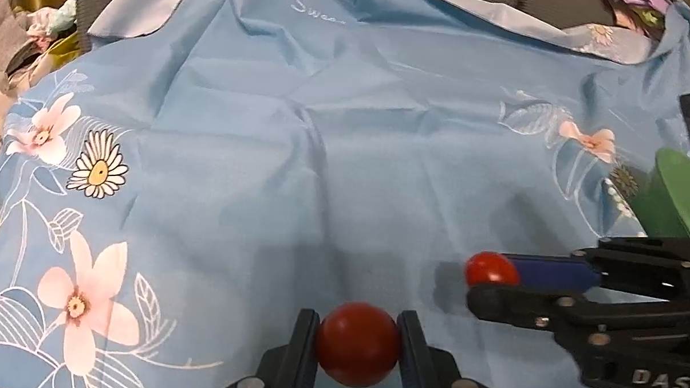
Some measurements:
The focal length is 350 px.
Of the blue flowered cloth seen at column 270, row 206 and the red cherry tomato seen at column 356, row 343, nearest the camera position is the red cherry tomato.
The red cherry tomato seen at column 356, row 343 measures 2.6 centimeters across.
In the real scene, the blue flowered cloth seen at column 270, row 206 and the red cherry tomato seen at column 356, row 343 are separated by 13.4 centimeters, point to point.
